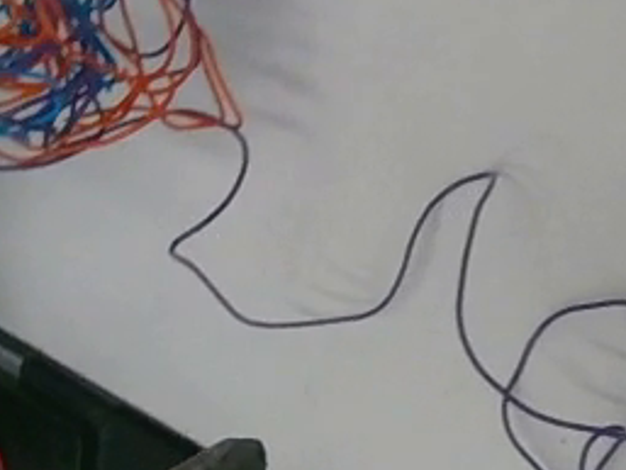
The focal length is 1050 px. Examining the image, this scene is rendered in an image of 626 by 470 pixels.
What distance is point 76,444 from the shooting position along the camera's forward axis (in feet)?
1.677

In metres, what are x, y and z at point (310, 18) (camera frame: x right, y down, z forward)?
(0.001, -0.080, 0.406)

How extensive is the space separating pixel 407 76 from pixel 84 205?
193mm

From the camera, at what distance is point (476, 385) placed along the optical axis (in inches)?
14.11

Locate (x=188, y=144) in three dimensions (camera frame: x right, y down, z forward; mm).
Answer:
(-48, -37, 457)

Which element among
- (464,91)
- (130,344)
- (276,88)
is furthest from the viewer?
(130,344)

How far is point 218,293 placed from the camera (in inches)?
17.66

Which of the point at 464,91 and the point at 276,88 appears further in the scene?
the point at 276,88

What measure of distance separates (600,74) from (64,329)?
0.300m

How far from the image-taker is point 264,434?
1.421 ft

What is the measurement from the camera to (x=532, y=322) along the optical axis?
342 mm

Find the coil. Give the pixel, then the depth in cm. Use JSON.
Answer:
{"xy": [617, 466], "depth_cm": 32.0}

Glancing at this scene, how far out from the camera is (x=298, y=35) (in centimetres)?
41.1

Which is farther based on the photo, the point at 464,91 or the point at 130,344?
the point at 130,344

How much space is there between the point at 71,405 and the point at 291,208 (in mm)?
173

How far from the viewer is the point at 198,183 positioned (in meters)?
0.453

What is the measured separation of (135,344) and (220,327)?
57mm

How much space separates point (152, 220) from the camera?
0.475 metres
